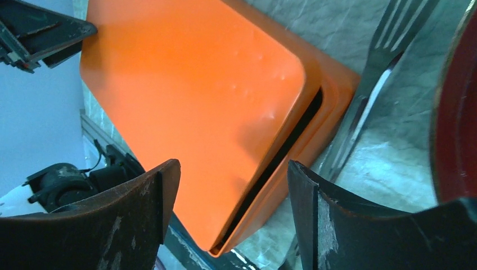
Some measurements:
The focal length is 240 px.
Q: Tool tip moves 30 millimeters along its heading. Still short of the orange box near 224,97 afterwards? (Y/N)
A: Y
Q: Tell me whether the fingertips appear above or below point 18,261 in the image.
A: above
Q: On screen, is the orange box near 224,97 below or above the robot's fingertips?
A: above
